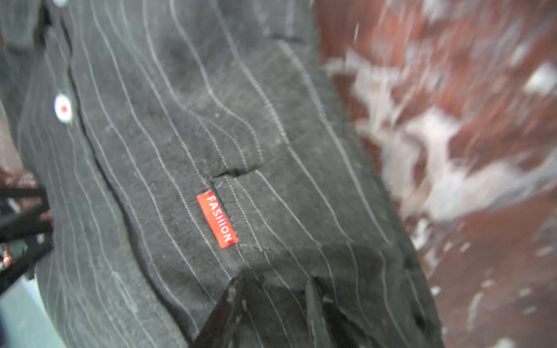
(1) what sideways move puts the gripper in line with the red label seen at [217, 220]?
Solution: left: 2.6 centimeters
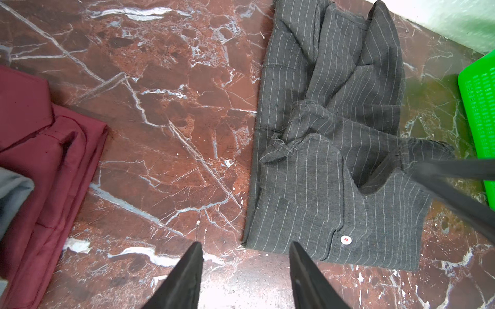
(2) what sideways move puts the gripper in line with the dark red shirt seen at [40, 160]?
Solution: left: 19.2 centimeters
